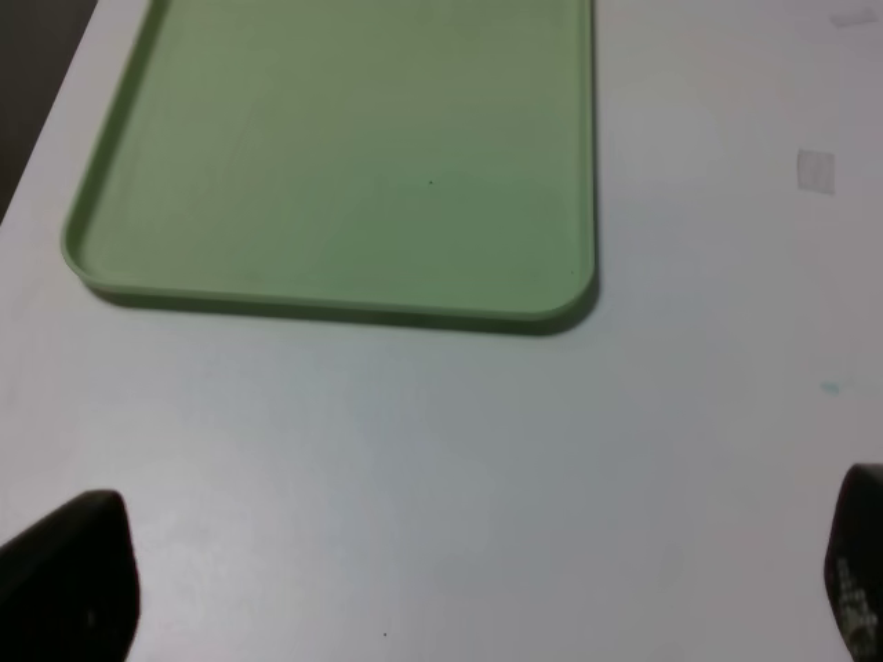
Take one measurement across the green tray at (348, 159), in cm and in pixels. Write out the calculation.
True size ≈ 27.4 cm
Opposite edges: (91, 165), (592, 165)
Size in pixels = 592 - 91 = 501 px
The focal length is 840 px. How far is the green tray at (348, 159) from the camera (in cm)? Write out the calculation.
Depth = focal length × true size / size in pixels = 840 × 27.4 / 501 = 45.9 cm
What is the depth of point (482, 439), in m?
0.387
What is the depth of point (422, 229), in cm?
44.7
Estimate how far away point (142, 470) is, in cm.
37.8
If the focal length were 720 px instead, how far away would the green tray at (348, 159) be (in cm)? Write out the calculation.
Depth = focal length × true size / size in pixels = 720 × 27.4 / 501 = 39.4 cm
